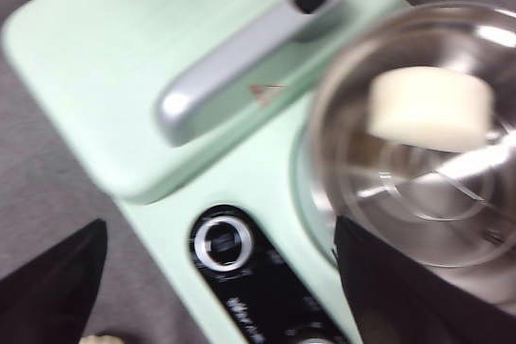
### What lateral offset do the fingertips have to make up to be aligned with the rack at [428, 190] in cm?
Right: 12.1 cm.

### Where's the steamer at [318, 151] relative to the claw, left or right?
Right.

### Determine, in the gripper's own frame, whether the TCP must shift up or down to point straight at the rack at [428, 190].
Down.

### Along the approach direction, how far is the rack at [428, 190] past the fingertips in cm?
11.5 cm.

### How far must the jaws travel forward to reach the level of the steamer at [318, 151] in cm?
8.9 cm.

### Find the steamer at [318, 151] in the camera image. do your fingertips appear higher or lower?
Lower.

